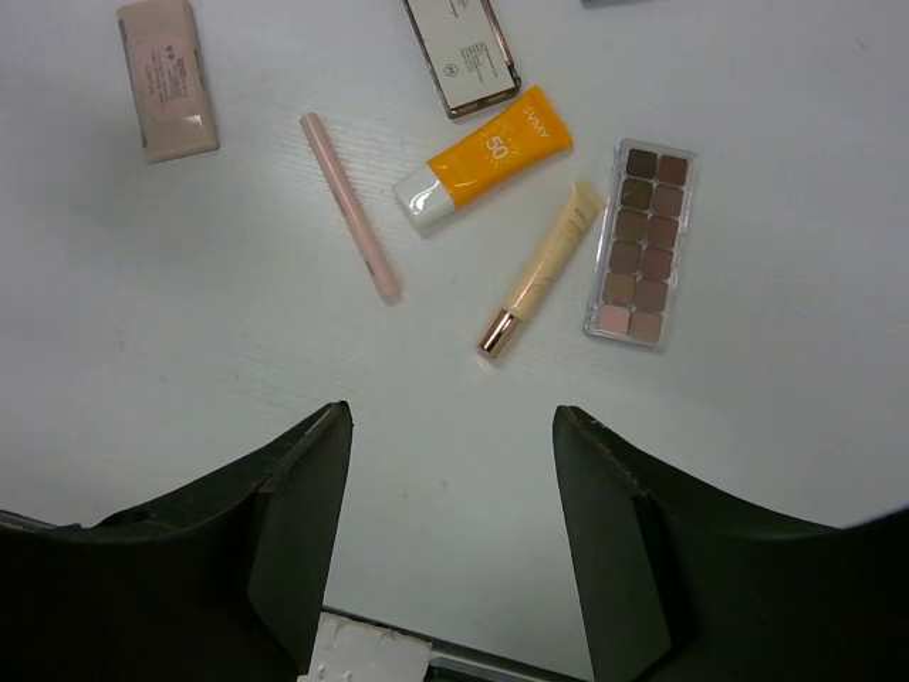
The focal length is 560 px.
Question: If the camera image were accidentally flipped horizontally twice, which side of the gripper would the makeup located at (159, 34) be on, right or left?
Answer: left

Question: If the arm jogs its gripper a bit to the right in the camera image, does that move it toward or away from the makeup?
Answer: away from

Question: To push the long brown eyeshadow palette toward the gold cap located at (500, 333), which side of the long brown eyeshadow palette does my hand go on, right or left, from the camera's view?
Answer: right

Question: If the gripper moves left in the camera's view, relative to the long brown eyeshadow palette is it heading away from it or toward it?
Answer: away from it

Question: Treated as a south-up map, would the gold cap located at (500, 333) lie to the north of the makeup?
Answer: yes

